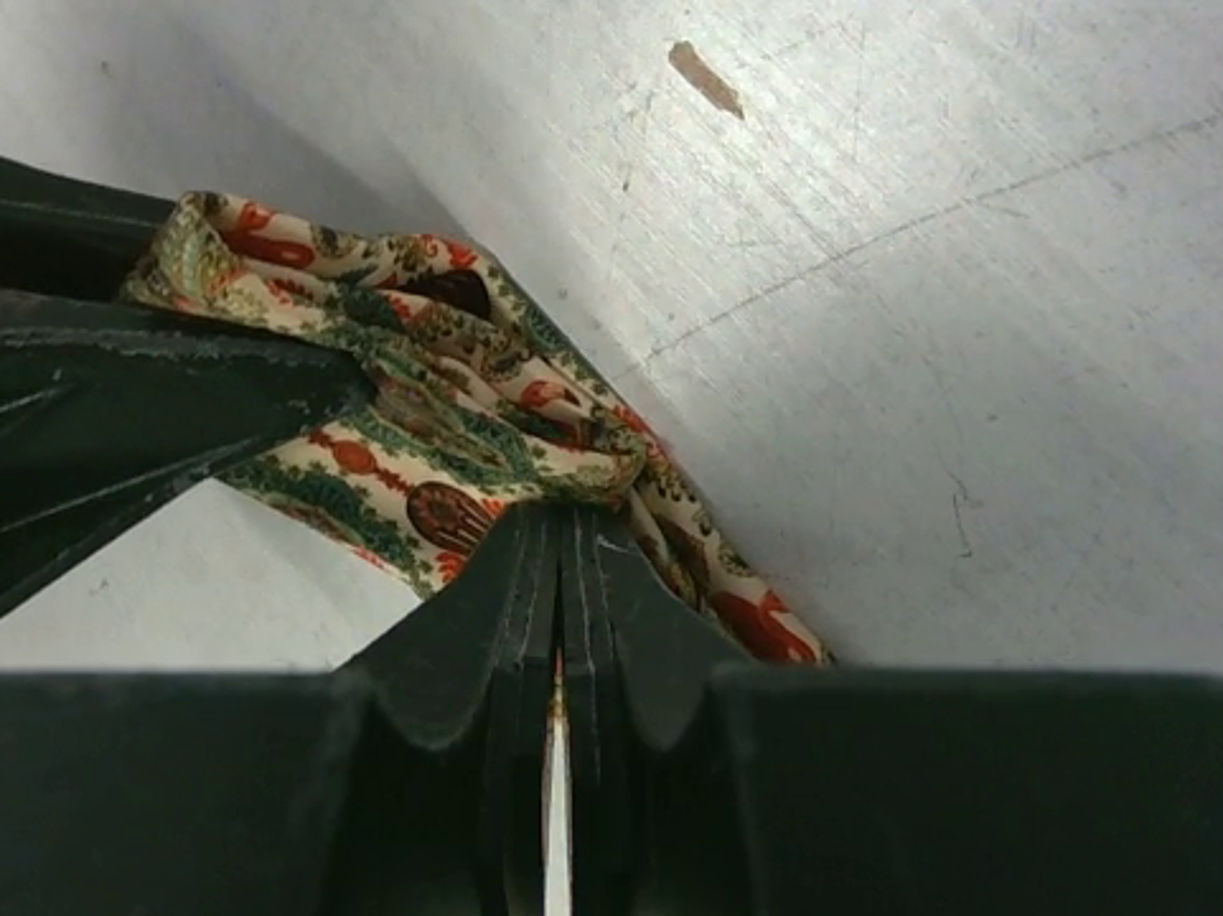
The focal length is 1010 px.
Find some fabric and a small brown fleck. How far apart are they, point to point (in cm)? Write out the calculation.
Fabric: pixel (494, 418), depth: about 13.7 cm
Small brown fleck: pixel (685, 57), depth: about 12.6 cm
Gap in the image plane: about 5.2 cm
Depth gap = 13.7 - 12.6 = 1.1 cm
Distance = sqrt(gap in the image plane^2 + depth gap^2) = sqrt(5.2^2 + 1.1^2) = 5.3 cm
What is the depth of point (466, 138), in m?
0.148
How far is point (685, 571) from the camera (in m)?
0.143
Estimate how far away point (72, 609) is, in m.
0.271
